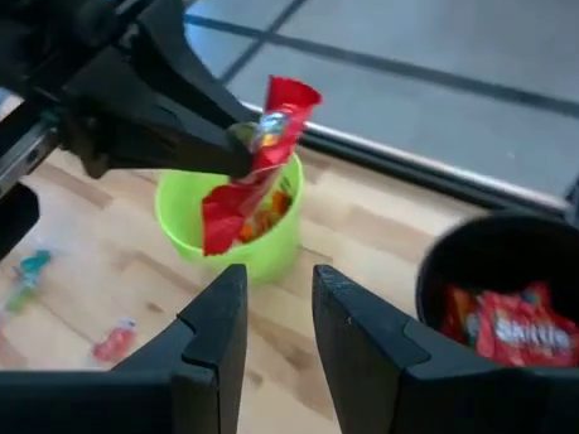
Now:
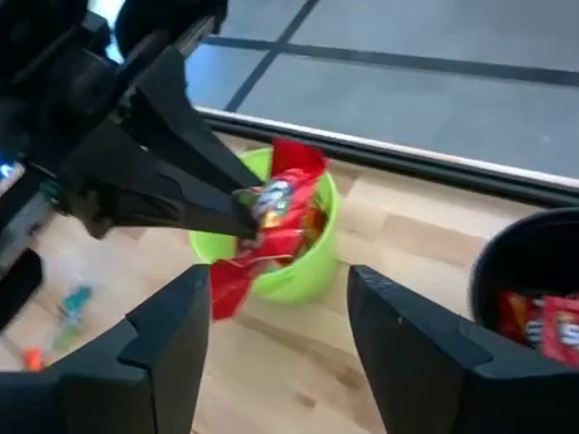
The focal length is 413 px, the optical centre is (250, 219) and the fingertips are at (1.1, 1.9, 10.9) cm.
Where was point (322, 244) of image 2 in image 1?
[284, 227]
